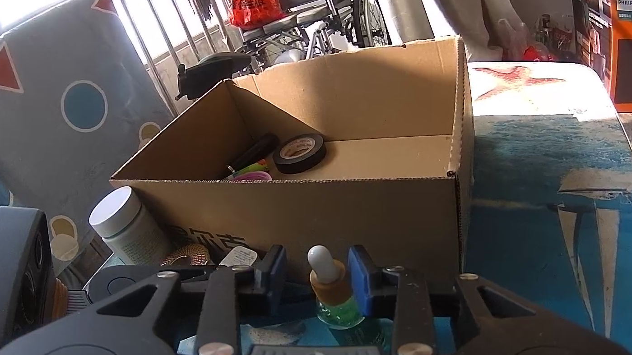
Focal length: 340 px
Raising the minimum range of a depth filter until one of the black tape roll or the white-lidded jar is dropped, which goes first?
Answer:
the white-lidded jar
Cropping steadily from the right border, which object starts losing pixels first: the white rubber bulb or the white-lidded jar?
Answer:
the white rubber bulb
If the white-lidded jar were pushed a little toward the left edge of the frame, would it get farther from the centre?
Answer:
yes
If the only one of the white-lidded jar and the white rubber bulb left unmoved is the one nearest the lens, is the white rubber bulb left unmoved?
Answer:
yes
